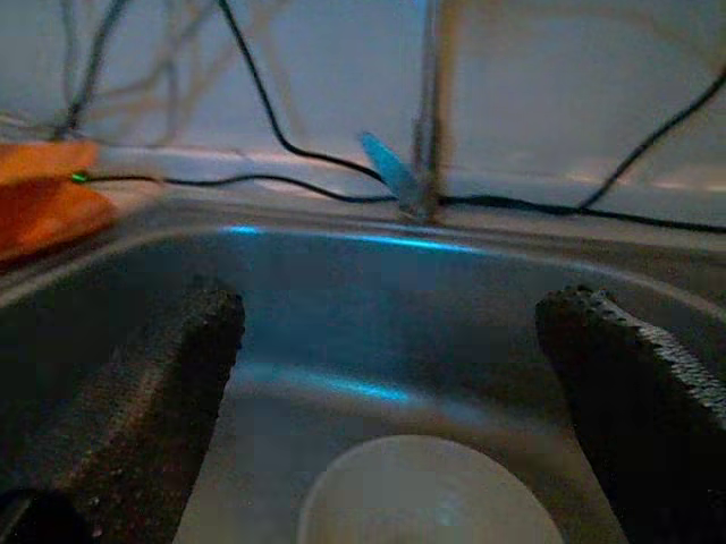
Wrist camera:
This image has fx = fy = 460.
Query: How far does the camera sit from the surface at (337, 370)? Roughly is fine. Tell me briefly.
Result: Roughly 43 centimeters from the viewpoint.
Query: How far does the camera sit from the surface at (708, 227)? Roughly is fine. Tell me briefly.
Result: Roughly 38 centimeters from the viewpoint.
Query: How far does the camera sit from the surface at (632, 180)? Roughly is fine. Tell me briefly.
Result: Roughly 39 centimeters from the viewpoint.
Query: How far does the camera sit from the surface at (121, 95)? Roughly is fine. Tell me briefly.
Result: Roughly 47 centimeters from the viewpoint.
